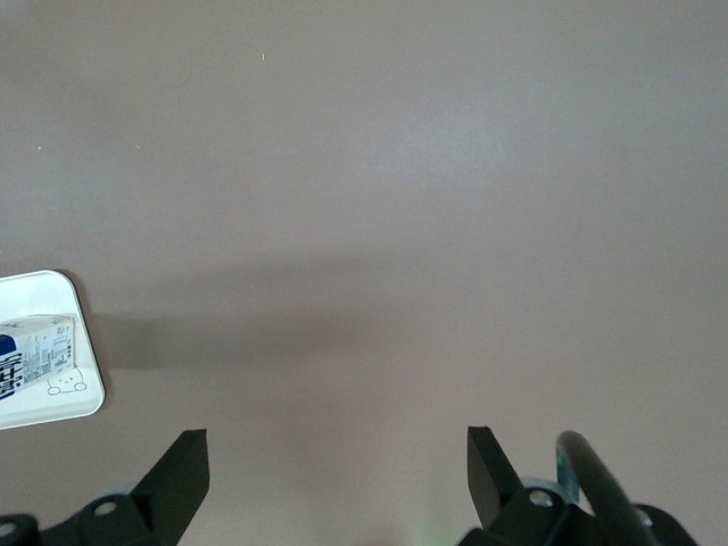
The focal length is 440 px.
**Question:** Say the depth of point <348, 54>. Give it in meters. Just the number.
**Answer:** 0.552

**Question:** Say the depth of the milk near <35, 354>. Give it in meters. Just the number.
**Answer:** 0.544

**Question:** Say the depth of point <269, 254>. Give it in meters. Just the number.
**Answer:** 0.600

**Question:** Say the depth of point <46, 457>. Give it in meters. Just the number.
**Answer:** 0.663

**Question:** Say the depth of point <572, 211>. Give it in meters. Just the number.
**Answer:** 0.580

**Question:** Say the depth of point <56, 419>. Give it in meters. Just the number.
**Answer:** 0.643

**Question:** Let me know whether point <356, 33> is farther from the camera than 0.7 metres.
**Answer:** no

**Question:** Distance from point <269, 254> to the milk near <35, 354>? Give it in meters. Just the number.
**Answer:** 0.313

